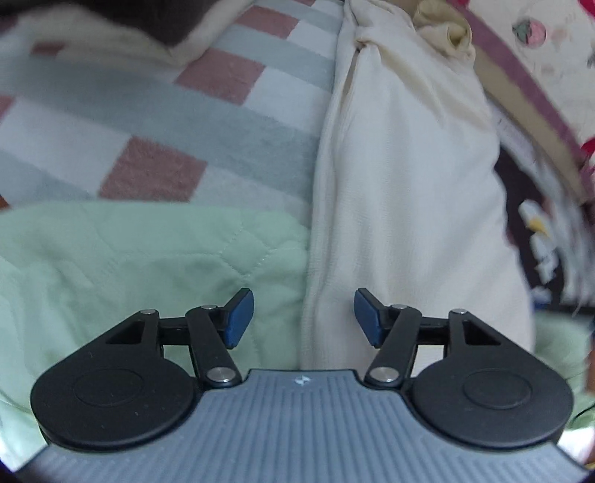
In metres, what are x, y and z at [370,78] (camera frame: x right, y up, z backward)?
(0.075, 0.163, -0.259)

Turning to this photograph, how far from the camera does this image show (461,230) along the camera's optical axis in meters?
0.226

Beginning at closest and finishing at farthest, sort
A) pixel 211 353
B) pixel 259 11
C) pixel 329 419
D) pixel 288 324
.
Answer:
pixel 329 419 → pixel 211 353 → pixel 288 324 → pixel 259 11

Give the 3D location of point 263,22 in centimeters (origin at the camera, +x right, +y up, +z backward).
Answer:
(-4.6, 26.2, -27.5)

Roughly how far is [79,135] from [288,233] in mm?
192

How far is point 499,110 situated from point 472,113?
29.0 centimetres

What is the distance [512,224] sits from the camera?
0.325 meters

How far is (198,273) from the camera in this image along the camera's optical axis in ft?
0.512

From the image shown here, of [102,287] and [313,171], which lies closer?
[102,287]

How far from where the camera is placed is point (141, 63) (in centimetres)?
20.0

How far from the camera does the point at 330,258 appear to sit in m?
0.181

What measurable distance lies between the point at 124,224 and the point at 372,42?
32.5cm

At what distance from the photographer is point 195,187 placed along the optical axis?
0.187 metres

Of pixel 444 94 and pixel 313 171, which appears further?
pixel 444 94

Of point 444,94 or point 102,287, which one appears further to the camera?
point 444,94

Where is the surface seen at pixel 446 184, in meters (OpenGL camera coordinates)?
(0.142, 0.045, -0.243)

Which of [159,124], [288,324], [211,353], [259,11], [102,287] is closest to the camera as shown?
[211,353]

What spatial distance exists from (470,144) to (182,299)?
34.3 cm

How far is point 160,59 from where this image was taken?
7.97 inches

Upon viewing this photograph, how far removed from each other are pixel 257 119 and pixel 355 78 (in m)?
0.114

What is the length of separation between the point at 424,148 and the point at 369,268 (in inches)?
5.76

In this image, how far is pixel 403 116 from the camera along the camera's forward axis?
9.96 inches

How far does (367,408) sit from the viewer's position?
0.050 meters
